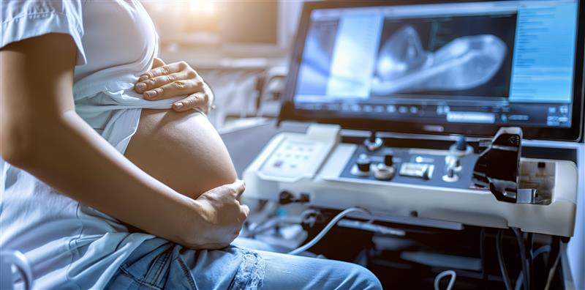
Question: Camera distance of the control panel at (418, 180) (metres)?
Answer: It's about 1.307 metres away.

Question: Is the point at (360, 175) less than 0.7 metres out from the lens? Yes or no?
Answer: No.

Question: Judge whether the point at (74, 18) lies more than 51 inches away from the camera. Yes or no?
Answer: No.

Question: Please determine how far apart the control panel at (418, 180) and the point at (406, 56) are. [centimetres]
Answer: They're about 29.1 centimetres apart.

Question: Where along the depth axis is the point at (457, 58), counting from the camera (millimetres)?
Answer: It's 1430 millimetres away.

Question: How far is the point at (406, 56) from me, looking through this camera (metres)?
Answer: Estimated at 1.467 metres.

